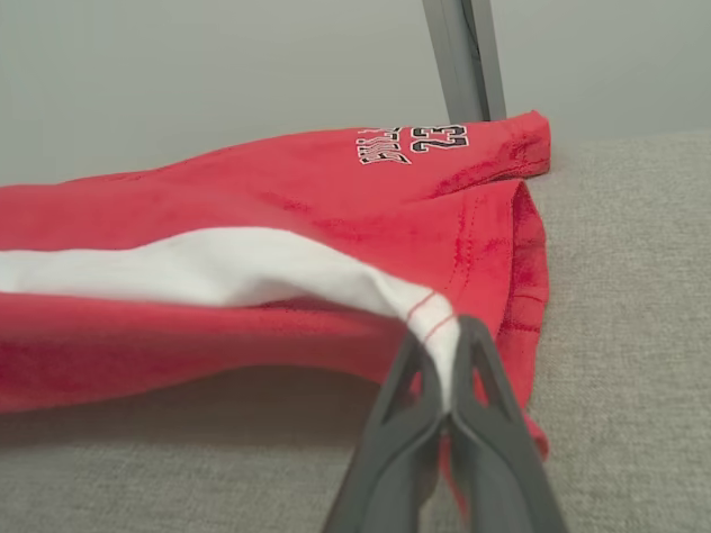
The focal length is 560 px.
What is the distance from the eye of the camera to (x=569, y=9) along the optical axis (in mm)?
507

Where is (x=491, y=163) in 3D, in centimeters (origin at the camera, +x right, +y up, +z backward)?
(6.1, 4.7, -24.6)

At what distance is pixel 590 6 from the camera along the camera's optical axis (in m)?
0.499

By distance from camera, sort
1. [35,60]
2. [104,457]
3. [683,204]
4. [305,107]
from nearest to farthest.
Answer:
[104,457], [683,204], [305,107], [35,60]

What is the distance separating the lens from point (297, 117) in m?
0.677

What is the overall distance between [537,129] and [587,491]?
0.178 meters

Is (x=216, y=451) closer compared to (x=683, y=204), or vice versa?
(x=216, y=451)

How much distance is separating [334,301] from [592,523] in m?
0.072

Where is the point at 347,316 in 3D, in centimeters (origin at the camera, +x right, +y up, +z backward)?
(-0.2, -1.0, -11.5)

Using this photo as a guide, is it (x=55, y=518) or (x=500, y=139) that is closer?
(x=55, y=518)

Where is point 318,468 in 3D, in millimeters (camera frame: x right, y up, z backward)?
(-9, -51, -140)

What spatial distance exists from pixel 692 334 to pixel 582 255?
0.165 ft

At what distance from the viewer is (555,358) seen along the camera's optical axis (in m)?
0.148

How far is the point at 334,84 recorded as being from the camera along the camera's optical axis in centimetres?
63.7

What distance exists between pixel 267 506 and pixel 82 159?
0.801m

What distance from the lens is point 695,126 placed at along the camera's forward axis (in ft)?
1.724

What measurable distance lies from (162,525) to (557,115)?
1.804ft

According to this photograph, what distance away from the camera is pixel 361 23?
58.4 cm

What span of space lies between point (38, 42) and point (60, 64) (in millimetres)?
32

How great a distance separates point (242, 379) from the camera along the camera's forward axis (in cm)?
17.7

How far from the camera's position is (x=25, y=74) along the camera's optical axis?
30.10 inches

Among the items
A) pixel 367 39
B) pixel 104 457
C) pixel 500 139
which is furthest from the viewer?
pixel 367 39

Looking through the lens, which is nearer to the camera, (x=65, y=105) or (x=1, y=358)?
(x=1, y=358)
